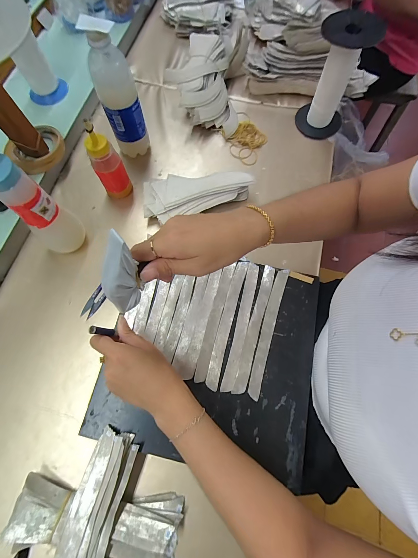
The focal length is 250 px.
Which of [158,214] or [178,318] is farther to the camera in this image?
[158,214]

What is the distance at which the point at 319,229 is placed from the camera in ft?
1.088

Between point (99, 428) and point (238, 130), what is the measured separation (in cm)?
59.4

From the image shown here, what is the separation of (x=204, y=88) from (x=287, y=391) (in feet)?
1.921

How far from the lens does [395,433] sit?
7.37 inches

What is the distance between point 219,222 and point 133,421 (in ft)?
0.966

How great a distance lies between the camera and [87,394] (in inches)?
14.94

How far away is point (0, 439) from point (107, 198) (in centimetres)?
41.9

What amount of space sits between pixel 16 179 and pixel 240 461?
0.418 metres

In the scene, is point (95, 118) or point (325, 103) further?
point (95, 118)

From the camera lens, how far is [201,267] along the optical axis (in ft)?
0.818

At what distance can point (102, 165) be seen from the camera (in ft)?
1.351

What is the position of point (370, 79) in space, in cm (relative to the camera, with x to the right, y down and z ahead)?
(36.0, -44.5, 56.3)

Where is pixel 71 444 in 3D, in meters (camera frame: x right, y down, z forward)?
(-0.196, 0.236, 0.360)

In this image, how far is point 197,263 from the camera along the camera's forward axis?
24.7 centimetres

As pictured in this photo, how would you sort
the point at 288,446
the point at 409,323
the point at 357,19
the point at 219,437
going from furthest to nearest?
the point at 357,19 → the point at 288,446 → the point at 219,437 → the point at 409,323

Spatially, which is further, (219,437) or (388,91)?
(388,91)

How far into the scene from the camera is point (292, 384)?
36.5 cm

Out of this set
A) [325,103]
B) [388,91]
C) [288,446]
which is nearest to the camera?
[288,446]

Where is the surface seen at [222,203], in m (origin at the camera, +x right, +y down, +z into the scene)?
(0.024, -0.140, 0.469)

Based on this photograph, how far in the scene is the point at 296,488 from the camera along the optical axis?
12.83 inches

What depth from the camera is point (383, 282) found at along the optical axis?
0.229m

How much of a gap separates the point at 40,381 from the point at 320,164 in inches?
25.36
